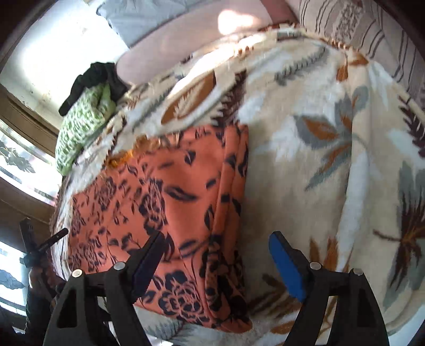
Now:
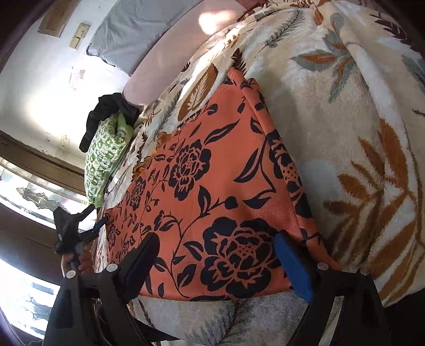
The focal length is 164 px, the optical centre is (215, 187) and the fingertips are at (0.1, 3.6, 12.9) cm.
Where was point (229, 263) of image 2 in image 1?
[177, 301]
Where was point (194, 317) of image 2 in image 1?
[150, 317]
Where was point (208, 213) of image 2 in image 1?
[170, 261]
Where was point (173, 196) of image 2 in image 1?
[142, 226]
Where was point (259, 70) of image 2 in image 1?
[256, 111]
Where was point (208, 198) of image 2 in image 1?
[170, 247]
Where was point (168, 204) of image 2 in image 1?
[137, 231]
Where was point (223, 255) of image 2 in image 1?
[175, 294]
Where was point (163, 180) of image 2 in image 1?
[133, 201]
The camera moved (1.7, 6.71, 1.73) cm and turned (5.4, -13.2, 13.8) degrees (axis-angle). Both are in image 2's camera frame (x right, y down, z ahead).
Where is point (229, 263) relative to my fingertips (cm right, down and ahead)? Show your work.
Same point in image 1: (177, 301)
Lens distortion: too large to triangulate
Depth ≈ 11.3 cm
Right of the camera ≈ 1.0 cm
Down from the camera ≈ 5.7 cm
Offset = (right, down, depth) - fingertips = (1.0, 5.7, 11.3) - (0.1, 3.6, 12.9) = (0.9, 2.1, -1.6) cm
Is that point where the fingertips would close? maybe
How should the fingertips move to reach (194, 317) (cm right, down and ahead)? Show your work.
Same point in image 1: (150, 317)
Lens distortion: too large to triangulate
Depth ≈ 14.0 cm
Right of the camera ≈ -2.4 cm
Down from the camera ≈ 14.6 cm
Offset = (right, down, depth) - fingertips = (-2.4, 14.6, 14.0) - (0.1, 3.6, 12.9) = (-2.5, 11.0, 1.1) cm
Is that point where the fingertips would close? no
